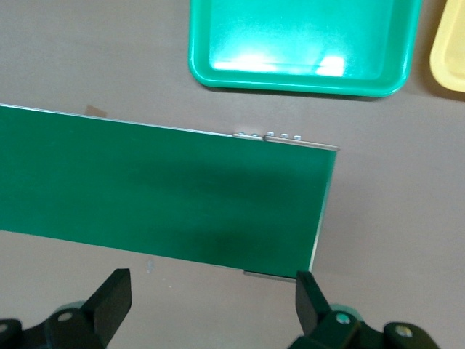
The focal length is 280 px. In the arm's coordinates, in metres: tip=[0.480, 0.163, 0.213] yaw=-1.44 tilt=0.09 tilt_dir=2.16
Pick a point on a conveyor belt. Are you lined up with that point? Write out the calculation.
Conveyor belt: pixel (160, 197)
Spot straight below the gripper: (234, 208)
Gap right in the picture ≈ -0.082 m
Gap up in the picture ≈ 0.013 m
Picture right, in the arm's axes = (cos(yaw), sin(yaw)) = (cos(-1.44), sin(-1.44)) = (0.130, -0.991)
Picture up, in the arm's axes = (-sin(yaw), cos(yaw)) = (0.991, 0.130)
Move = gap right · picture right + gap up · picture up = -0.082 · (0.130, -0.991) + 0.013 · (0.991, 0.130) = (0.002, 0.083) m
Goal = tip + move = (0.480, 0.163) + (0.002, 0.083) = (0.482, 0.246) m
Length of the move = √(0.002² + 0.083²) = 0.083 m
Lined up (within 0.02 m)? 0.083 ≥ 0.02, so no
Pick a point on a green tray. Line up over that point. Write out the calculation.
Green tray: pixel (298, 43)
Spot straight below the gripper: (234, 208)
Gap right in the picture ≈ 0.075 m
Gap up in the picture ≈ 0.189 m
Picture right, in the arm's axes = (cos(yaw), sin(yaw)) = (cos(-1.44), sin(-1.44)) = (0.130, -0.991)
Picture up, in the arm's axes = (-sin(yaw), cos(yaw)) = (0.991, 0.130)
Move = gap right · picture right + gap up · picture up = 0.075 · (0.130, -0.991) + 0.189 · (0.991, 0.130) = (0.197, -0.050) m
Goal = tip + move = (0.480, 0.163) + (0.197, -0.050) = (0.677, 0.113) m
Length of the move = √(0.197² + (-0.050)²) = 0.203 m
Lined up before moving (within 0.02 m)? 0.203 ≥ 0.02, so no
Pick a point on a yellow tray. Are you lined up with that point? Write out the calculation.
Yellow tray: pixel (450, 51)
Spot straight below the gripper: (234, 208)
Gap right in the picture ≈ 0.251 m
Gap up in the picture ≈ 0.174 m
Picture right, in the arm's axes = (cos(yaw), sin(yaw)) = (cos(-1.44), sin(-1.44)) = (0.130, -0.991)
Picture up, in the arm's axes = (-sin(yaw), cos(yaw)) = (0.991, 0.130)
Move = gap right · picture right + gap up · picture up = 0.251 · (0.130, -0.991) + 0.174 · (0.991, 0.130) = (0.205, -0.226) m
Goal = tip + move = (0.480, 0.163) + (0.205, -0.226) = (0.685, -0.063) m
Length of the move = √(0.205² + (-0.226)²) = 0.305 m
Lined up (within 0.02 m)? 0.305 ≥ 0.02, so no
